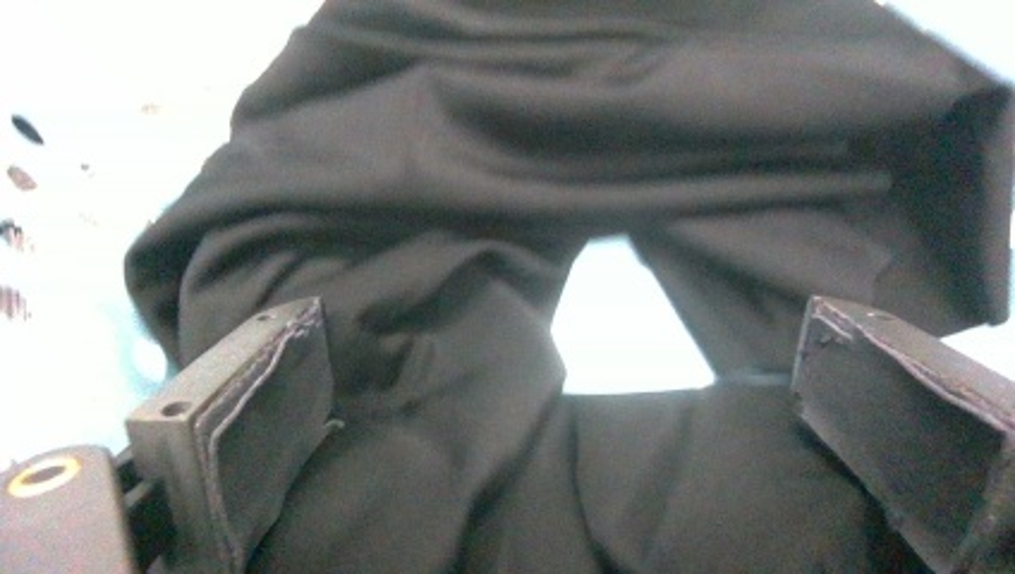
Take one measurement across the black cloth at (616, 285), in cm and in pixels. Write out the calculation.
Actual span ≈ 16.6 cm
Edges: (130, 285), (1004, 285)
Apparent span = 1004 − 130 = 874 px
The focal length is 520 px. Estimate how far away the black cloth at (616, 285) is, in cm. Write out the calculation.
Distance from the camera = focal length × actual span ÷ apparent span = 520 × 16.6 ÷ 874 = 9.9 cm
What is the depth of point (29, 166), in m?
0.106
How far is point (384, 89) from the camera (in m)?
0.107
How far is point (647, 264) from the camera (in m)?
0.113
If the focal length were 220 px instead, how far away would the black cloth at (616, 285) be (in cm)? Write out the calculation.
Distance from the camera = focal length × actual span ÷ apparent span = 220 × 16.6 ÷ 874 = 4.2 cm
